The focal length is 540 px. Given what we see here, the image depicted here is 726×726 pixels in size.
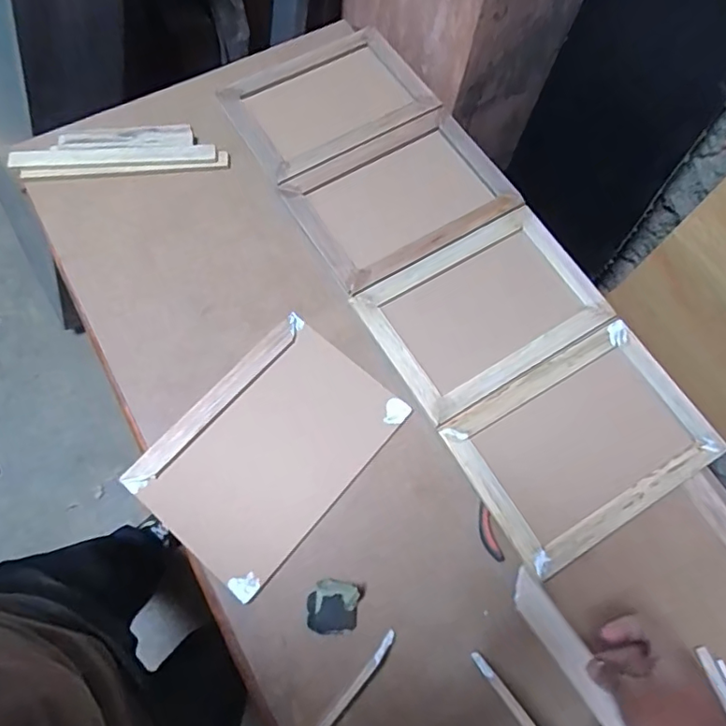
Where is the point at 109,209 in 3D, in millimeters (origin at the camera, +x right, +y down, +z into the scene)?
(-365, -222, 776)

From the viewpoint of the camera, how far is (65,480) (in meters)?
1.353

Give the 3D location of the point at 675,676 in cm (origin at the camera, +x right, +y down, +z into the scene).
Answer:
(23.3, 23.5, 40.3)

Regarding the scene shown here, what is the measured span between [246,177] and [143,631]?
3.474 ft

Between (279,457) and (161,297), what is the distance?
27.3cm

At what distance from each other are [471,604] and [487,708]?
0.100 metres

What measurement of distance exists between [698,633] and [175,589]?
1.088m

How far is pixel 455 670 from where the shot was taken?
0.581 meters

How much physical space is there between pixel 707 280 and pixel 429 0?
0.607 m

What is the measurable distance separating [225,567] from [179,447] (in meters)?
0.150

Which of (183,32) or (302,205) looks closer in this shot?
(302,205)

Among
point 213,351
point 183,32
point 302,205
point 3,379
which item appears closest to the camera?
point 213,351

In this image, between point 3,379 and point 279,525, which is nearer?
point 279,525

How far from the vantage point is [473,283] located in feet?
2.453

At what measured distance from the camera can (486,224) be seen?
772mm

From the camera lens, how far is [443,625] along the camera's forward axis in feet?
1.974

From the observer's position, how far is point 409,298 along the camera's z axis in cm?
73.1

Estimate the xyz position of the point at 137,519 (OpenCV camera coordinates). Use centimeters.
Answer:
(-57.4, 40.0, 137.3)

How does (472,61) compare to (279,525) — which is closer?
(279,525)

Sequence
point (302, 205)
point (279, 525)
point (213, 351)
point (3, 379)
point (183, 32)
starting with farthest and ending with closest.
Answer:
point (3, 379)
point (183, 32)
point (302, 205)
point (213, 351)
point (279, 525)

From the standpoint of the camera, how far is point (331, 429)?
2.231ft

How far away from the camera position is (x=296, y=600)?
0.606 metres

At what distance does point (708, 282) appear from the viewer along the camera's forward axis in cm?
83.9
